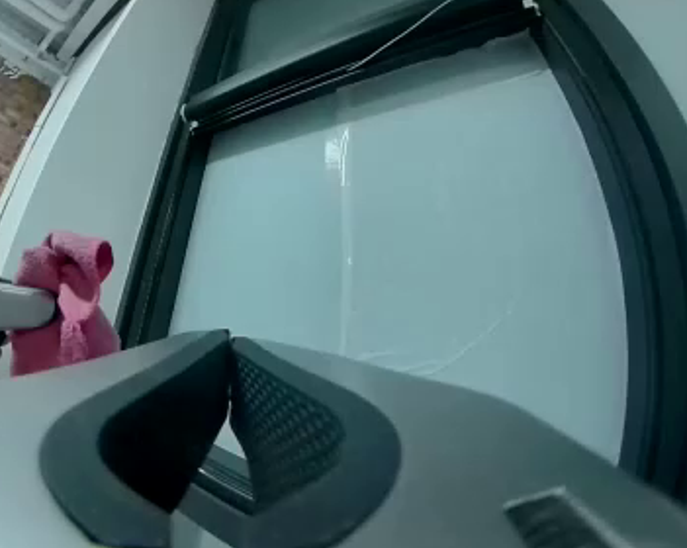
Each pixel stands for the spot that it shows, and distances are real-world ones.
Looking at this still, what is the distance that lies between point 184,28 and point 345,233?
0.910 metres

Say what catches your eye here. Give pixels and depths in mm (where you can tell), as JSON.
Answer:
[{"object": "cloth", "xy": [63, 296], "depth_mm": 131}, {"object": "glass", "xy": [435, 220]}]

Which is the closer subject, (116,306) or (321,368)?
(321,368)

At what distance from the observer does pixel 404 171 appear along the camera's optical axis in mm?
505

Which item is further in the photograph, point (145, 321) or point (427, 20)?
point (145, 321)

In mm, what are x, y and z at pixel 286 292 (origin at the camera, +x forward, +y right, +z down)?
(528, -97, 34)

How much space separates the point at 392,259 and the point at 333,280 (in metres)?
0.099

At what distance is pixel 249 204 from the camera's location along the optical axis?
0.607 meters

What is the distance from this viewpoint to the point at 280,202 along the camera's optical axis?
577 millimetres

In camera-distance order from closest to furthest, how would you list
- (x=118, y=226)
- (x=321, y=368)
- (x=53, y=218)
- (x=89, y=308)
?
(x=321, y=368) < (x=89, y=308) < (x=53, y=218) < (x=118, y=226)

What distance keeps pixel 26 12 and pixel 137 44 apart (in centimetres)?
124.9

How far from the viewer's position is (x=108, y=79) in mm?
444

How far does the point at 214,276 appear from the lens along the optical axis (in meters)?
0.591

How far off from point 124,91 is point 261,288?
604mm

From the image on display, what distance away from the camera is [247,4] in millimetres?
905

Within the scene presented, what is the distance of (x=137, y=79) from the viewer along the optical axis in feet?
1.722

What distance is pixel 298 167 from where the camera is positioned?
0.584 m

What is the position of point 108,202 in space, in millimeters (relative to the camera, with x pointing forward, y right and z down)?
(497, -506, -134)
